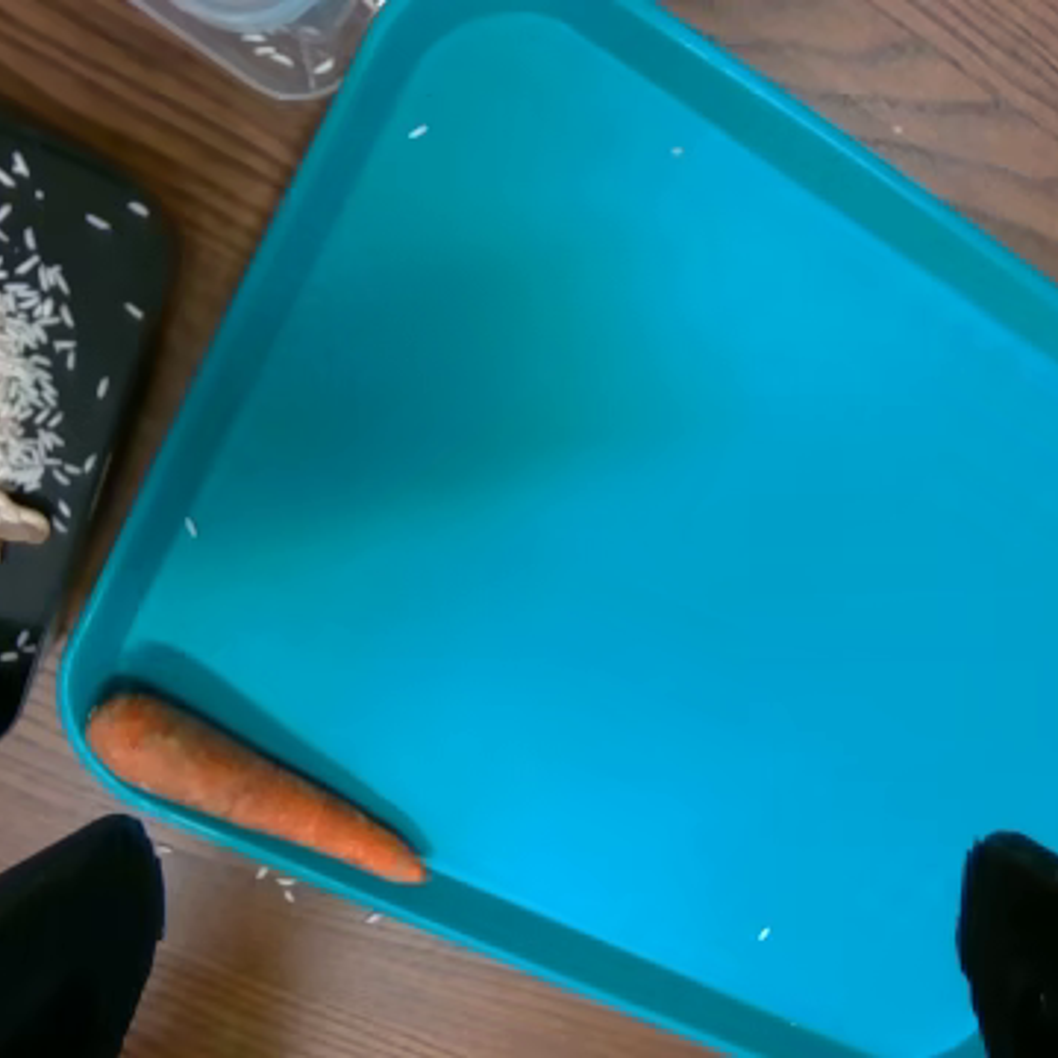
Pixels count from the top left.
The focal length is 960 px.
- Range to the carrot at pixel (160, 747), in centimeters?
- 30 centimeters
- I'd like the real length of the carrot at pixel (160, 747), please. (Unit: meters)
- 0.13 meters
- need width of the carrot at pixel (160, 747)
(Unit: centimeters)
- 2 centimeters
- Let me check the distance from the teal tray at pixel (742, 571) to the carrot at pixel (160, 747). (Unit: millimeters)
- 200 millimeters
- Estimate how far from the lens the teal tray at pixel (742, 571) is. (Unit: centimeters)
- 33 centimeters
